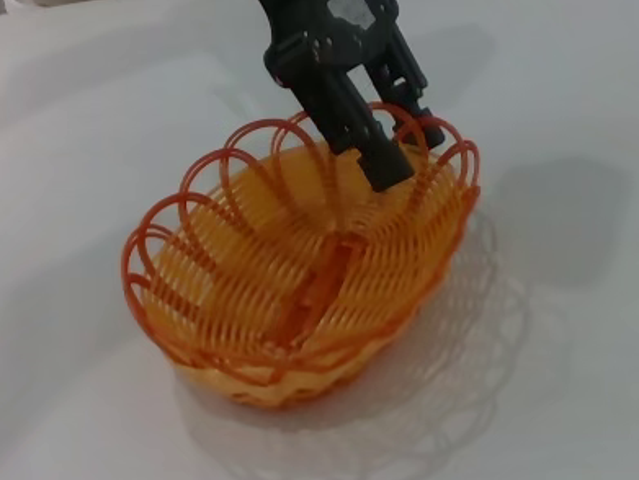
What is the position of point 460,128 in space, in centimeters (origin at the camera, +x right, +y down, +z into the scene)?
(7.3, -5.8, 51.8)

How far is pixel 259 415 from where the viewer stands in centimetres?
35.9

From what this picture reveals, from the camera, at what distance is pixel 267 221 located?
1.441 feet

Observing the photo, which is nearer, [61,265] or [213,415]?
[213,415]

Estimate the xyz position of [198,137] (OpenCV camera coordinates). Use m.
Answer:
(-0.065, -0.055, 0.531)

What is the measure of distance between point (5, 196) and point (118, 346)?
0.143m

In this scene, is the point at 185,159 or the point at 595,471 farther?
the point at 185,159

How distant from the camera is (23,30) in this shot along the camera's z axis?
26.47 inches

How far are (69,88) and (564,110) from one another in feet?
0.941

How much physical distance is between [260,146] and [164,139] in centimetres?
5.5

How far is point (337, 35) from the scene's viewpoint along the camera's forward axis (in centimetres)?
38.0

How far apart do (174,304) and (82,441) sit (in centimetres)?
6.8

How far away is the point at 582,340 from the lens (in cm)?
38.1

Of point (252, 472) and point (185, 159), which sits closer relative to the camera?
point (252, 472)

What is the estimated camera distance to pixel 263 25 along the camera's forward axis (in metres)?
0.647

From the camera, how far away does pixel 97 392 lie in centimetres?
37.5

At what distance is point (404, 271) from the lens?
0.396 meters

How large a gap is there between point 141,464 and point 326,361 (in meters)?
0.074

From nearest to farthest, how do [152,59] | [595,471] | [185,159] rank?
1. [595,471]
2. [185,159]
3. [152,59]

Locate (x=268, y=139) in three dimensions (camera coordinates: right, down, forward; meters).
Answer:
(-0.027, -0.053, 0.522)

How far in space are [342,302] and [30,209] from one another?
180 mm

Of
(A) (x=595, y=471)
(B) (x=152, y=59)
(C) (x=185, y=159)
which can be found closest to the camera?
(A) (x=595, y=471)

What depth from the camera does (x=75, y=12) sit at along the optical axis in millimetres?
689
